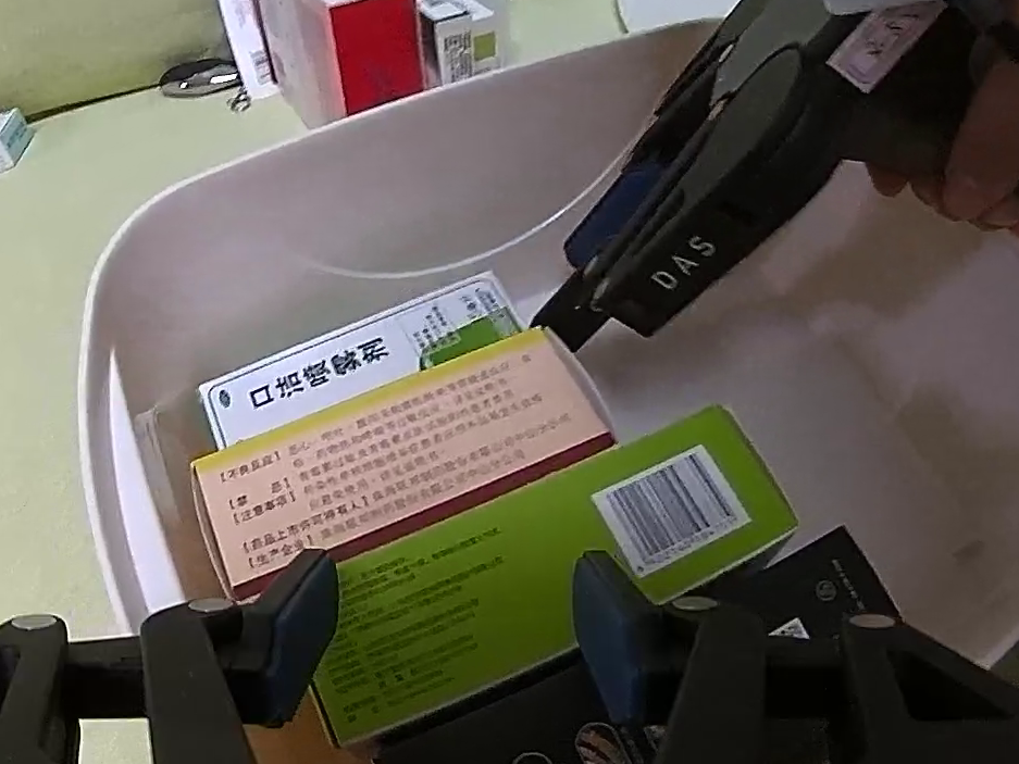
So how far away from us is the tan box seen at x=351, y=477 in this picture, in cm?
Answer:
19.9 cm.
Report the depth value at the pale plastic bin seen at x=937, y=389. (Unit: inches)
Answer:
10.8 in.
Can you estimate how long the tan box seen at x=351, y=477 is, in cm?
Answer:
10.5 cm.
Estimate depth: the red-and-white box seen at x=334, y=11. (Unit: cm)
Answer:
33.8 cm.
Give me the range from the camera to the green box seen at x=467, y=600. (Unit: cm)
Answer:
17.3 cm.
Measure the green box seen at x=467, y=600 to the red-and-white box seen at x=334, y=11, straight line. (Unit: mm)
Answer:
277 mm.
